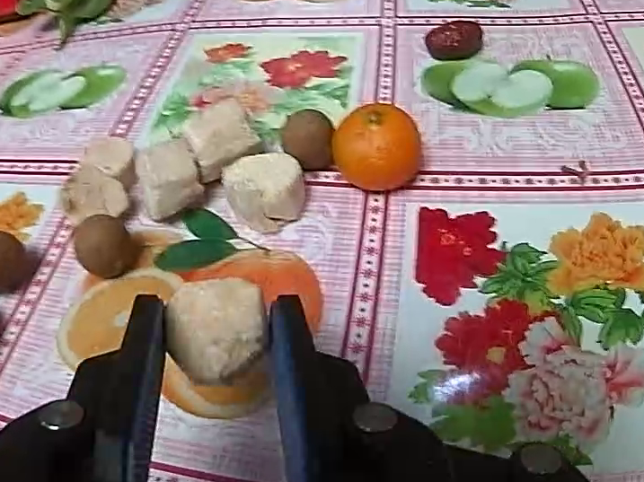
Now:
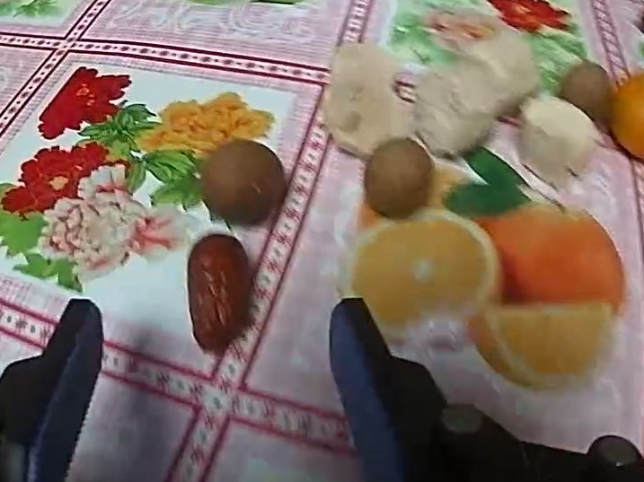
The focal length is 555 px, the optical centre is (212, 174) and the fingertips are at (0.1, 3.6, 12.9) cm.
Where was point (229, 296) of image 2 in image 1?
out of view
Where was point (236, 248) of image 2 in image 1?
out of view
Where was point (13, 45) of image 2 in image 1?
out of view
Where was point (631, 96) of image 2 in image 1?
[344, 133]
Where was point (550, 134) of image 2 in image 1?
[239, 189]
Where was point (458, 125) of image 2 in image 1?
[156, 195]
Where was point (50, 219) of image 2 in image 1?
out of view
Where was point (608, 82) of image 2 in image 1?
[332, 124]
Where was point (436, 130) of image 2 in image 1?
[148, 201]
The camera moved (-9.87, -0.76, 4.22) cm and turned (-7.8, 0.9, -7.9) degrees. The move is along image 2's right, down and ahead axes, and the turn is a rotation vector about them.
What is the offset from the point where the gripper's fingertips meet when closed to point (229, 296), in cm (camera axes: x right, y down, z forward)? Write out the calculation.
Match in image 1: out of view, so can't triangulate
Estimated depth: about 13.8 cm
Right of the camera = (x - centre x) * depth / focal length = (229 - 212) * 13.8 / 555 = 0.4 cm
Down from the camera = (y - centre y) * depth / focal length = (296 - 174) * 13.8 / 555 = 3.0 cm
From the fingertips = (right, down, depth) - fingertips = (0.4, 3.0, 13.8) - (0.1, 3.6, 12.9) = (0.3, -0.6, 0.9) cm
Between the fingers? maybe
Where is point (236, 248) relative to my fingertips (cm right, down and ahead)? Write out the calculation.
Match in image 1: out of view, so can't triangulate
Estimated depth: about 14.6 cm
Right of the camera = (x - centre x) * depth / focal length = (236 - 212) * 14.6 / 555 = 0.6 cm
Down from the camera = (y - centre y) * depth / focal length = (248 - 174) * 14.6 / 555 = 1.9 cm
From the fingertips = (right, down, depth) - fingertips = (0.6, 1.9, 14.6) - (0.1, 3.6, 12.9) = (0.5, -1.7, 1.7) cm
Between the fingers? no
